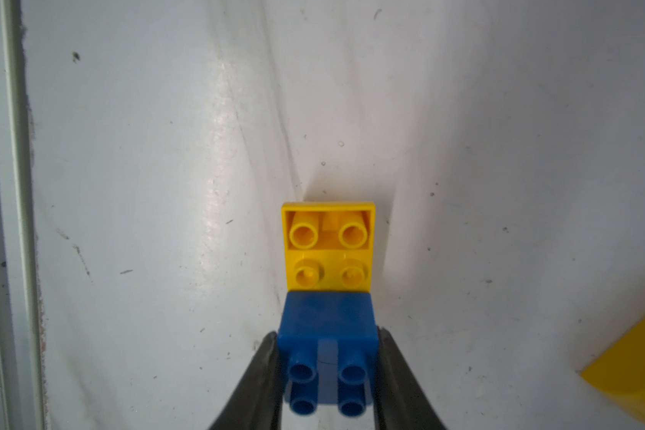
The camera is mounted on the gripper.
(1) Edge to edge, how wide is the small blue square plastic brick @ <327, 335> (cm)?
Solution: I'd say 2.9 cm.
